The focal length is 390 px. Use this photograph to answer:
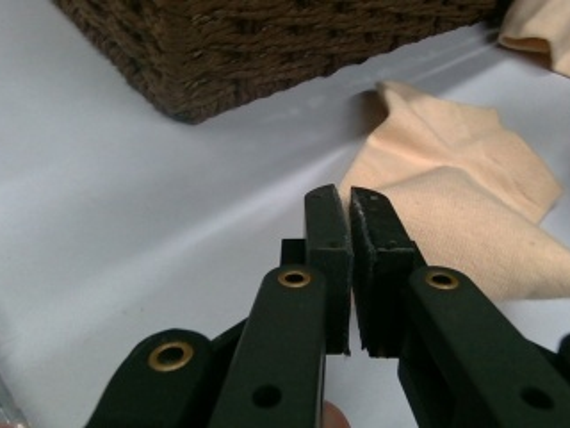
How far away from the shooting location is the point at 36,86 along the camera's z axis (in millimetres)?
147

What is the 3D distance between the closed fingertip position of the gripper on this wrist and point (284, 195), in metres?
0.04

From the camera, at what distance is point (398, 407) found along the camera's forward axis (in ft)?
0.35

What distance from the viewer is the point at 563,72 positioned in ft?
0.86

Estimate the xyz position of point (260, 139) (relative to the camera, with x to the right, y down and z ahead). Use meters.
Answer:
(-0.009, -0.030, 0.157)

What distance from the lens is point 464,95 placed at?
215 mm

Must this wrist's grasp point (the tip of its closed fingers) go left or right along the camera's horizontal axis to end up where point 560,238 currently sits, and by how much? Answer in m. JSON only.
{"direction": "right", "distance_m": 0.105}

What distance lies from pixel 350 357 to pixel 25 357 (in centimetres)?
8.2

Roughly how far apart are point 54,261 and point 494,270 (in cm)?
12.3

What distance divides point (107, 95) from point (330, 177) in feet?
0.30

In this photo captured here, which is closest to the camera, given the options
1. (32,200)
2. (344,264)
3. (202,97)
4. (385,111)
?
(344,264)

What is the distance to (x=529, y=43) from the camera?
0.841 ft

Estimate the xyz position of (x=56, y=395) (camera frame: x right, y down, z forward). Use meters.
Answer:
(-0.053, 0.042, 0.091)

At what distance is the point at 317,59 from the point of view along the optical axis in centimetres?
17.7

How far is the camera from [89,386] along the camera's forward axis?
9.4cm

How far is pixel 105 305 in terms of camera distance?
0.346 ft

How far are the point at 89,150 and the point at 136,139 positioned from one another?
1.6 cm

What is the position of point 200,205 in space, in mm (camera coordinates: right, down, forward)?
(-28, -3, 132)

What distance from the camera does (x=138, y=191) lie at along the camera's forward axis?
0.13m

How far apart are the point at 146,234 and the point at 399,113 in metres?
0.11

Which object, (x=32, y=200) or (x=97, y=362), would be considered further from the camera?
(x=32, y=200)

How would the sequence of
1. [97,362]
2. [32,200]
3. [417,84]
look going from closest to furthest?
[97,362]
[32,200]
[417,84]

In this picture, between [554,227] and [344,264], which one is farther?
[554,227]

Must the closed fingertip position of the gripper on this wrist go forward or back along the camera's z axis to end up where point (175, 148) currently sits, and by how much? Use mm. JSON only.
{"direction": "forward", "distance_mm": 32}

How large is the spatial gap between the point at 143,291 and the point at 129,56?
92 millimetres

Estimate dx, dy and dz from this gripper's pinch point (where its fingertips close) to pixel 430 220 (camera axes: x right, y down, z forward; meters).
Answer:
(0.027, -0.005, 0.001)

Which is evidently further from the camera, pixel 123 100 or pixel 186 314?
pixel 123 100
